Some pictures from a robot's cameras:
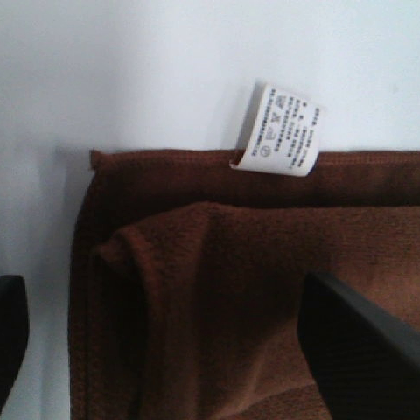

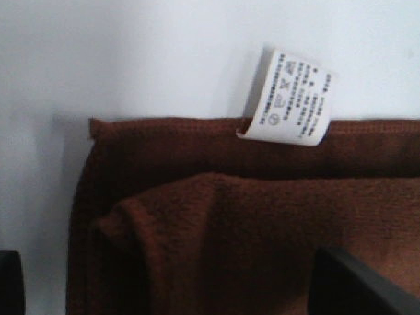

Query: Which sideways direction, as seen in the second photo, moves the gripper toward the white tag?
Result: Right.
